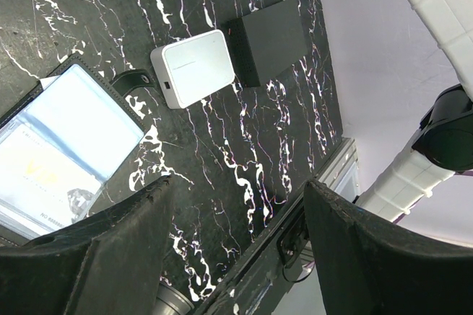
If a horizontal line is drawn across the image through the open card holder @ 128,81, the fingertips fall below it.
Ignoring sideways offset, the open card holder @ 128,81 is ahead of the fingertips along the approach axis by 0.18 meters.
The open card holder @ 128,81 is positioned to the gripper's left.
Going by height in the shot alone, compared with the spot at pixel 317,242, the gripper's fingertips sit higher.
